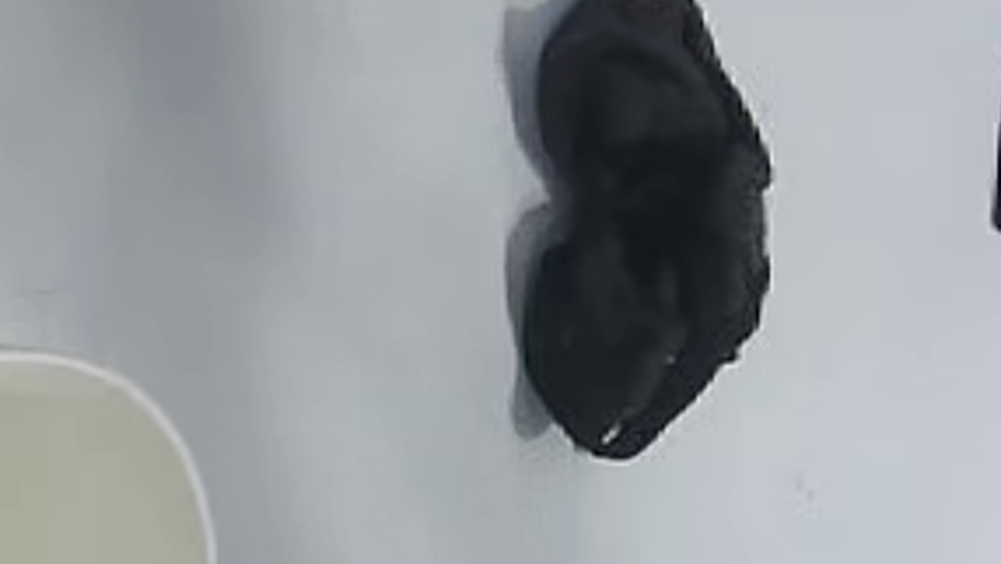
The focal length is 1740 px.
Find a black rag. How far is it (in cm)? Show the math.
Position in the image: (649, 285)
Endpoints: (561, 213), (764, 226)
Span in the image = √((764 − 561)² + (226 − 213)²) = 203 px
Physical span ≈ 5.3 cm
Distance from the camera = focal length × physical span / span in the image = 1740 × 5.3 / 203 = 45.4 cm
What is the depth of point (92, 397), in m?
0.23
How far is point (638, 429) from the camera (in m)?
0.43
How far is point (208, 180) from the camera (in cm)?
34.5
